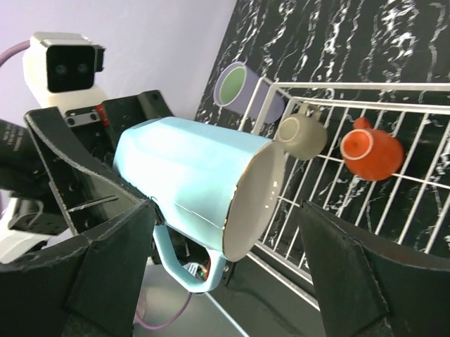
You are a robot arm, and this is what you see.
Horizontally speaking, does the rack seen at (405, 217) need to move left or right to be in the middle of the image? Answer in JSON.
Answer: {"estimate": "left"}
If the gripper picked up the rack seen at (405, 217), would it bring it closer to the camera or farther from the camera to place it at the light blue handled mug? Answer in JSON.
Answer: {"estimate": "closer"}
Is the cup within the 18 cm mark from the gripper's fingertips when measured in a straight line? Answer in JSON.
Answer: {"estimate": false}
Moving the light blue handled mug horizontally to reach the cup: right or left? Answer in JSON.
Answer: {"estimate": "right"}
